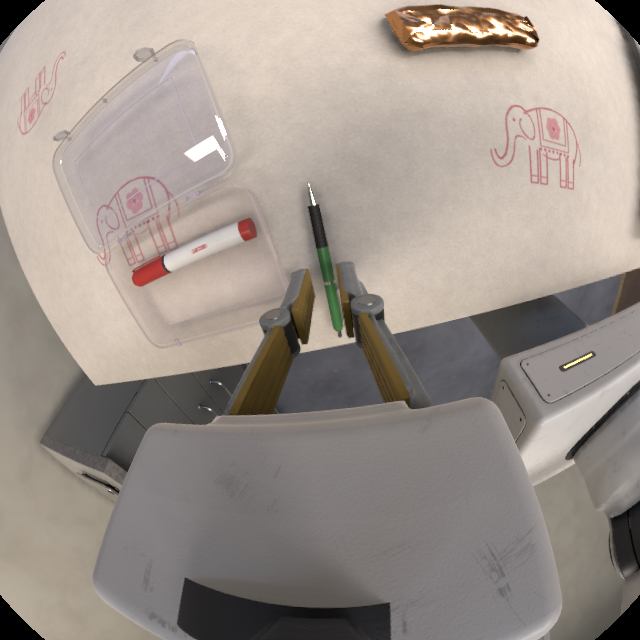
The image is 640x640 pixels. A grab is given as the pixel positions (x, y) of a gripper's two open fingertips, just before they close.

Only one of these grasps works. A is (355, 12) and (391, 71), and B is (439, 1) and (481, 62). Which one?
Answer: B

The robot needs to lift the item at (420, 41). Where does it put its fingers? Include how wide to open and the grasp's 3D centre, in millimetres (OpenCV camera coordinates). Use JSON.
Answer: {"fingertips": [[450, 3], [484, 60]], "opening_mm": 62, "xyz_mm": [117, -229, 77]}

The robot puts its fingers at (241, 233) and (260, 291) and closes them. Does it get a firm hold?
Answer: No

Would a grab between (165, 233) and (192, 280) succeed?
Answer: Yes

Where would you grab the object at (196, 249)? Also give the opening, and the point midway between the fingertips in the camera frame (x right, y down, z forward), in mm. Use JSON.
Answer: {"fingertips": [[180, 232], [198, 271]], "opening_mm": 39, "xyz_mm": [-115, -59, 198]}

